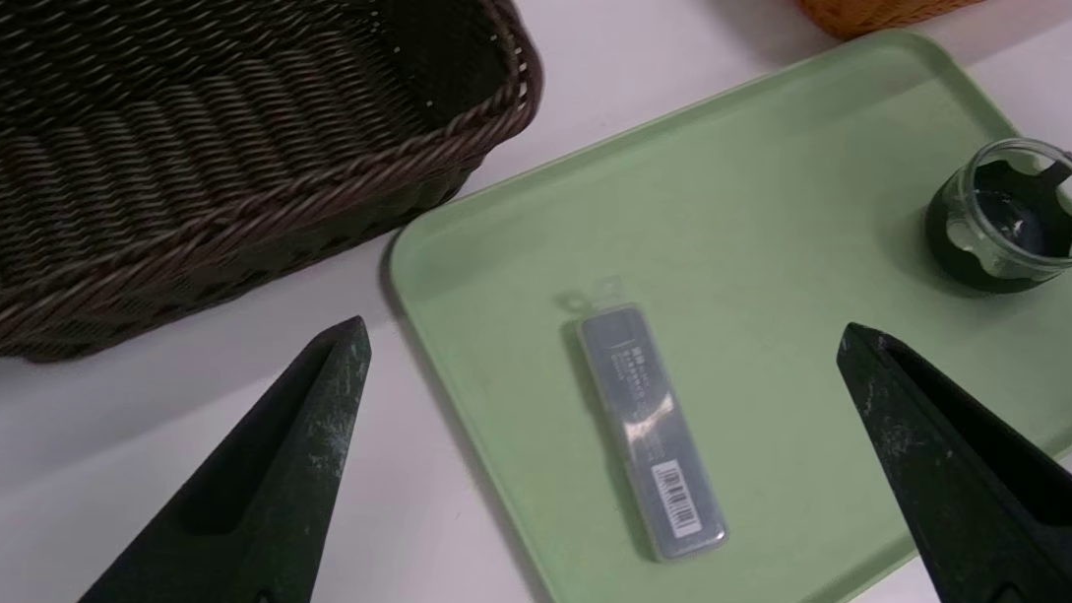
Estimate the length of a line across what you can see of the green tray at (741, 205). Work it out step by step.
Actual size: about 27.3 cm
Opposite edges: (686, 109), (913, 551)
Apparent size = sqrt((913 - 686)^2 + (551 - 109)^2) = 497 px
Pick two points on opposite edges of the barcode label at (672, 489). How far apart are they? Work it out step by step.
Actual size: about 3.4 cm
Opposite edges: (663, 463), (689, 534)
Apparent size = sqrt((689 - 663)^2 + (534 - 463)^2) = 76 px
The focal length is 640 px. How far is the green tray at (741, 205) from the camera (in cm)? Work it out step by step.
Distance from the camera = focal length * actual size / apparent size = 640 * 27.3 / 497 = 35.2 cm
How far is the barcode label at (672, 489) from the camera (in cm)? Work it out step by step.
Distance from the camera = focal length * actual size / apparent size = 640 * 3.4 / 76 = 28.6 cm
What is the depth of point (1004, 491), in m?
0.08
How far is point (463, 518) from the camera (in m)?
0.30
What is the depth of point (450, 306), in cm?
33.2
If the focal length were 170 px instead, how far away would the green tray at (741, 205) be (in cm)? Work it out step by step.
Distance from the camera = focal length * actual size / apparent size = 170 * 27.3 / 497 = 9.3 cm
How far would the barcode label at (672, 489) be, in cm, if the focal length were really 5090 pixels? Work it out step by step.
Distance from the camera = focal length * actual size / apparent size = 5090 * 3.4 / 76 = 227.7 cm
